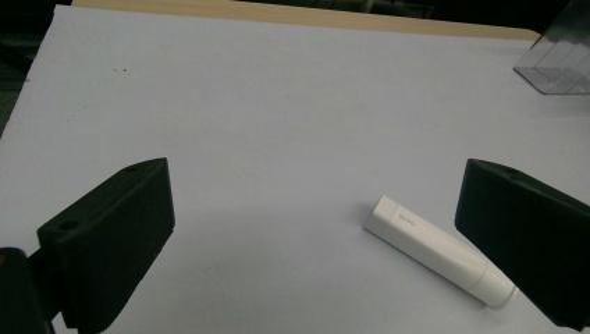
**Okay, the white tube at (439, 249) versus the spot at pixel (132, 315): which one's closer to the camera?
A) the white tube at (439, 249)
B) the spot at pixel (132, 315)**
B

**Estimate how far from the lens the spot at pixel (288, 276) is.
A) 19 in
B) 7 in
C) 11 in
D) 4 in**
B

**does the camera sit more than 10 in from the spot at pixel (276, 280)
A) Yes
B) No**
B

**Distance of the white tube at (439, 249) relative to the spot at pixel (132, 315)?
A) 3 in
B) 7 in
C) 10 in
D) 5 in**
B

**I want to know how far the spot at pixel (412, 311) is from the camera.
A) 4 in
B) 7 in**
B

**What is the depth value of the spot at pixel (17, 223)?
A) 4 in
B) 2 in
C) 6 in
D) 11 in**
C

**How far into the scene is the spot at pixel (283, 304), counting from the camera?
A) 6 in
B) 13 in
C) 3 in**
A

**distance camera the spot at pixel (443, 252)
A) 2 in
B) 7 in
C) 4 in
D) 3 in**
B

